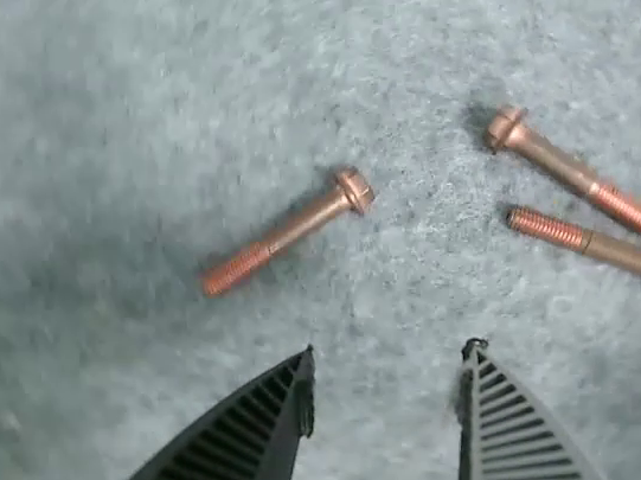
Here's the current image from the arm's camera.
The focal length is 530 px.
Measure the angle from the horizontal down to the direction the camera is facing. About 75°
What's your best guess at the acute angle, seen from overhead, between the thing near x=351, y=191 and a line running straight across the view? About 34°
